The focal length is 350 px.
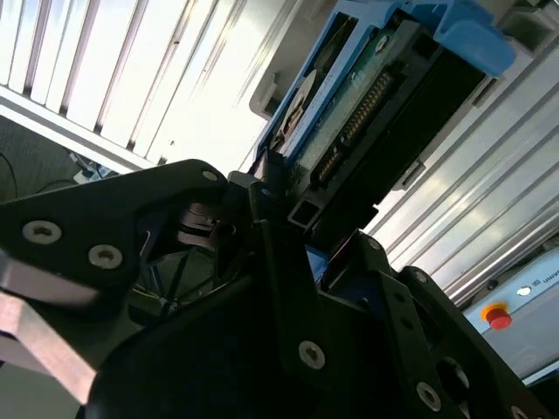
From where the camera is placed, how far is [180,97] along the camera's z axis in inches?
14.87

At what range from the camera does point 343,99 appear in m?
0.12

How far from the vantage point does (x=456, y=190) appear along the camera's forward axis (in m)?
0.43

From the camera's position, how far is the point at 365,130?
10.7cm

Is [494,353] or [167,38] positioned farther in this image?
[167,38]

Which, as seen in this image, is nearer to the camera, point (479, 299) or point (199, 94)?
point (199, 94)

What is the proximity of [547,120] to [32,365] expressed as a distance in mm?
481

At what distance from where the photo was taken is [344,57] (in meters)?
0.13

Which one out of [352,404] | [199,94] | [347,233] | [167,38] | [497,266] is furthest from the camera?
[497,266]

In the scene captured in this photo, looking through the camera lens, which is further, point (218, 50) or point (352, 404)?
point (218, 50)

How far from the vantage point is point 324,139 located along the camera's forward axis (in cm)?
12.1

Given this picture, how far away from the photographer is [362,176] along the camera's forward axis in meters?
0.11

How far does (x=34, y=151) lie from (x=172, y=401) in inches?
63.39

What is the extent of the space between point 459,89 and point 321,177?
0.05 m

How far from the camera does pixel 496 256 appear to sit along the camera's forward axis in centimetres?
48.1

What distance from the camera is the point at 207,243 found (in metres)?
0.11

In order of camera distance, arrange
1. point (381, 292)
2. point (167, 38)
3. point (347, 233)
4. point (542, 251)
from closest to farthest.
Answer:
point (381, 292)
point (347, 233)
point (167, 38)
point (542, 251)

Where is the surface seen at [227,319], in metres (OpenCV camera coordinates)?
(-0.011, 0.024, 0.075)

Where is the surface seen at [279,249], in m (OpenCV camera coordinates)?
(0.000, 0.011, 0.092)

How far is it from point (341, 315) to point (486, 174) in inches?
15.97

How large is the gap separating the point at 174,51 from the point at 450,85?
1.062ft

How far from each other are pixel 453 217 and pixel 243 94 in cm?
30.8

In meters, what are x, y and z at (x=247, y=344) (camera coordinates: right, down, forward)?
(-0.006, 0.028, 0.071)
